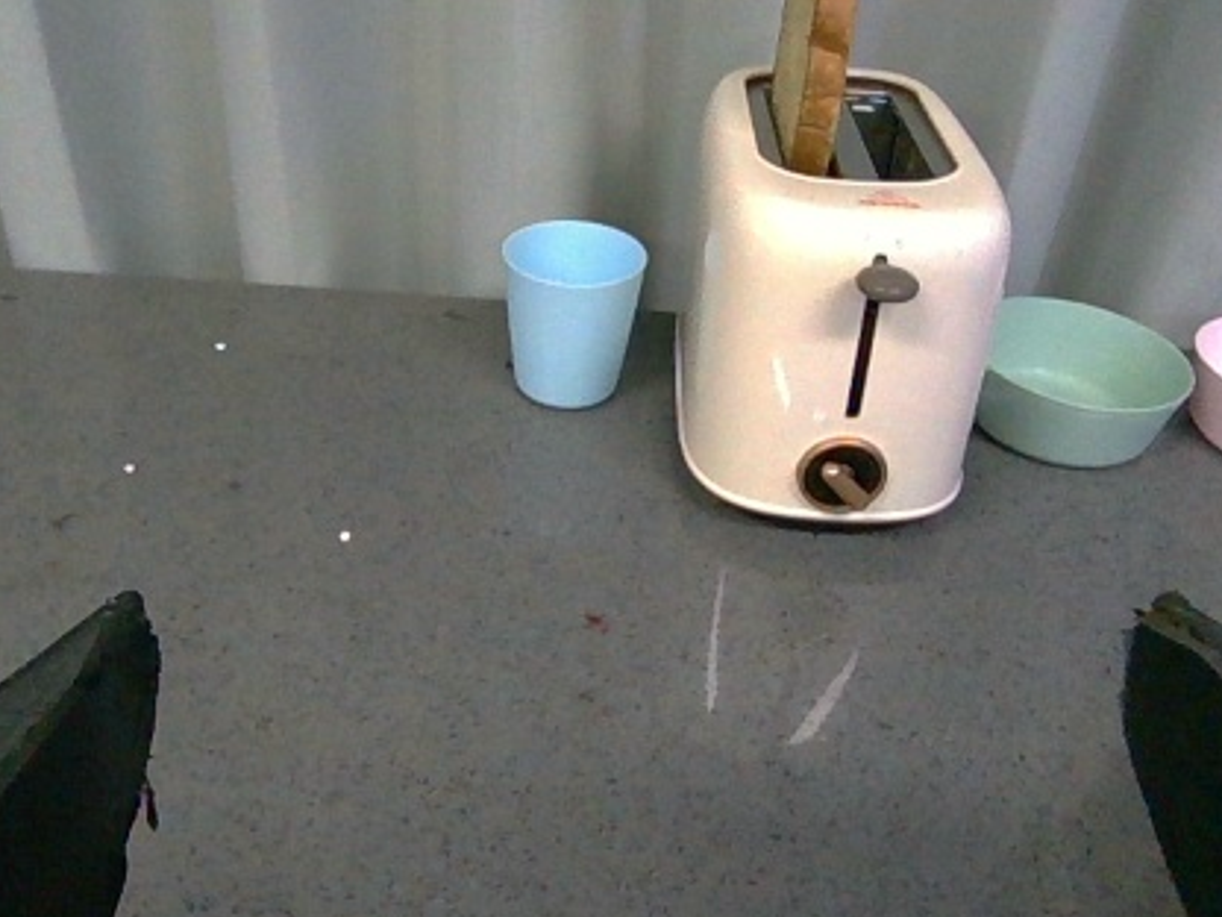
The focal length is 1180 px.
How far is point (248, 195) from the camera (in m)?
0.736
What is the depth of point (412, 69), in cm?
70.8
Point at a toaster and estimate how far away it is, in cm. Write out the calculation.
Pixel: (835, 327)
Edges: (695, 277), (993, 316)
Size in pixels = sqrt((993 - 695)**2 + (316 - 277)**2) = 301 px
Real size ~ 12.9 cm
Depth = focal length * real size / size in pixels = 1180 * 12.9 / 301 = 50.6 cm
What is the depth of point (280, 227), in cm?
74.0
